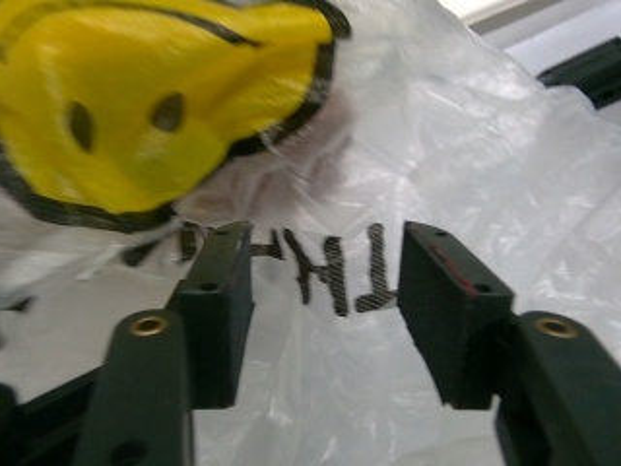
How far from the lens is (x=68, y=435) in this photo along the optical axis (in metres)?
0.06

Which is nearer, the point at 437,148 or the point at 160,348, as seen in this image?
the point at 160,348

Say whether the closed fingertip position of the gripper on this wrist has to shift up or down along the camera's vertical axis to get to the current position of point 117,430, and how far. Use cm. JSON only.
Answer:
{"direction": "down", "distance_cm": 2.2}

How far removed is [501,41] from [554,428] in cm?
27.5

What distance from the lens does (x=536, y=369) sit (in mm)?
63

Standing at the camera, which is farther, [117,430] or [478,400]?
[478,400]

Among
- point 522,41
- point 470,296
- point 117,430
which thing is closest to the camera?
point 117,430

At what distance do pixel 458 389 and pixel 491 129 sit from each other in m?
0.17

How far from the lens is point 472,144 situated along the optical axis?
0.22 metres

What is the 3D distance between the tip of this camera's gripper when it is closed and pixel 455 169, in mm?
126

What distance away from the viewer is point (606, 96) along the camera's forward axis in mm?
227

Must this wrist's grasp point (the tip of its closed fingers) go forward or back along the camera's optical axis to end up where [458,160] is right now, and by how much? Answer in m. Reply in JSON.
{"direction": "forward", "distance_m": 0.103}

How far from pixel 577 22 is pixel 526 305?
21.7cm

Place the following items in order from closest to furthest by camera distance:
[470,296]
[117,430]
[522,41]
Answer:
1. [117,430]
2. [470,296]
3. [522,41]

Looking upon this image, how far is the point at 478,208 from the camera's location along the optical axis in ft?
0.68

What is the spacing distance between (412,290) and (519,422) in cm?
3.7

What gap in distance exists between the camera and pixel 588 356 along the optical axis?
0.208 ft

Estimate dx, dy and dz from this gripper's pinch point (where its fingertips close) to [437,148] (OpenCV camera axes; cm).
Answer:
(6.0, -4.5, 10.5)

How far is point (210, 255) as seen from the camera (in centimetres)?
9.0

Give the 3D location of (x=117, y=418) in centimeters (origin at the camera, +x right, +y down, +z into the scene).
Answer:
(-2.4, 2.3, 5.1)

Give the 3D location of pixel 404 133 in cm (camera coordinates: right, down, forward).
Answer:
(4.8, -5.1, 21.8)

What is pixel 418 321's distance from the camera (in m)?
0.10

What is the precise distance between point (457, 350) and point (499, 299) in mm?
13

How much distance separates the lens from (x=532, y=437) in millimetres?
68

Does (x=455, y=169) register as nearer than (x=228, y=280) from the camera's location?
No

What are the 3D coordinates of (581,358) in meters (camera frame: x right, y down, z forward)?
(0.039, 0.018, 0.063)
